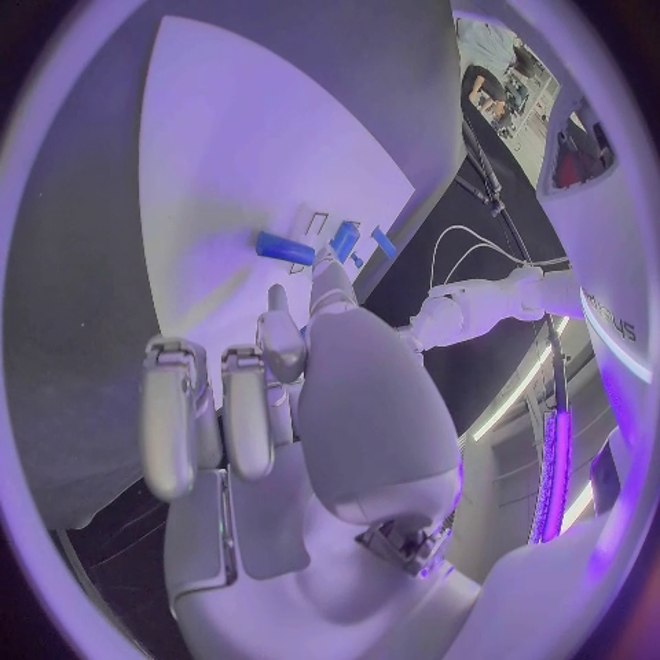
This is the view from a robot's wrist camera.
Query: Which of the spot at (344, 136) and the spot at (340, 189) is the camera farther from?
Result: the spot at (340, 189)
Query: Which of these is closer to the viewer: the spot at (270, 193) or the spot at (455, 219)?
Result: the spot at (270, 193)
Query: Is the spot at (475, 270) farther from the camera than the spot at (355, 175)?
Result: yes
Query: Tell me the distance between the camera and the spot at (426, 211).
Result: 52.8 centimetres
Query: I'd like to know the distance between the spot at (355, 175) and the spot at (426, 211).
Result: 53.1 centimetres
